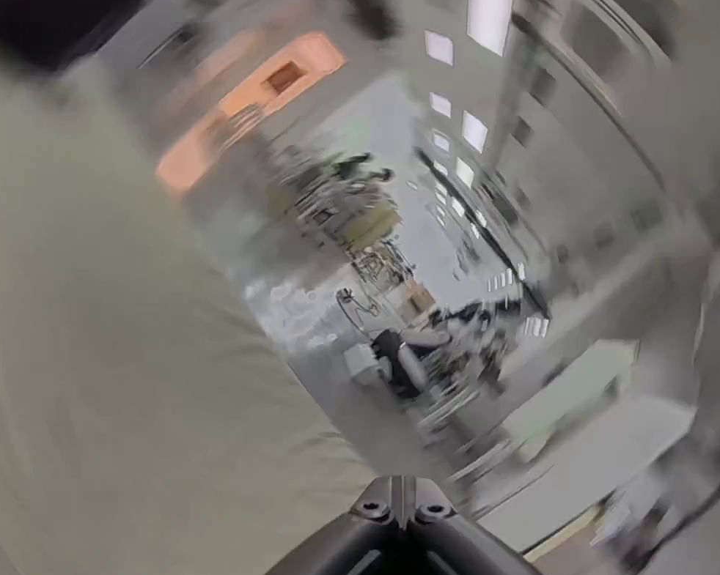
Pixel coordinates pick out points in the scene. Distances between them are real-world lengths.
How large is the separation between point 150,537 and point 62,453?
0.135m

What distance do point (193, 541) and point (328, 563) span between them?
1.564 feet

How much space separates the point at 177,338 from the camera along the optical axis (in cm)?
63.1

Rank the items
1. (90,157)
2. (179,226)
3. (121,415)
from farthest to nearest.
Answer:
1. (179,226)
2. (90,157)
3. (121,415)

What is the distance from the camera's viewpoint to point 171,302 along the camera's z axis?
0.664m

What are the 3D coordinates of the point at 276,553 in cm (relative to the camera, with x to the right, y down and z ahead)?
(-14.5, 42.3, 57.4)

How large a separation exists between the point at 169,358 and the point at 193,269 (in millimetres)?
269

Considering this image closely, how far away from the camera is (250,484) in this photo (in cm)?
62.8

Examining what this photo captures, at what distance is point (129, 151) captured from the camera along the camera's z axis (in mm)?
726

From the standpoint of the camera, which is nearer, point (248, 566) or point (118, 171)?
point (248, 566)

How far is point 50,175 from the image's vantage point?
45.5 centimetres

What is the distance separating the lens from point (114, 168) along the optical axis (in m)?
0.639

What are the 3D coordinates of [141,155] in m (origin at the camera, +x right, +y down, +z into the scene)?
(-0.457, -0.273, 0.768)

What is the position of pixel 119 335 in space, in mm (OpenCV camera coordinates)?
(-316, 59, 489)

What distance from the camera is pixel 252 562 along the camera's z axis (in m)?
0.502

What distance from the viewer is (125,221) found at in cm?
61.7

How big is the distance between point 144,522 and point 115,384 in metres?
0.164

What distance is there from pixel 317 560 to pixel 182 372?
0.603 m

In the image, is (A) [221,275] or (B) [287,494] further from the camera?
(A) [221,275]

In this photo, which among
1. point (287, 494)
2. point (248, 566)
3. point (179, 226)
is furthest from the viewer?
point (179, 226)

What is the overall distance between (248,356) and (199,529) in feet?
1.570

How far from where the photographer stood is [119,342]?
485 mm
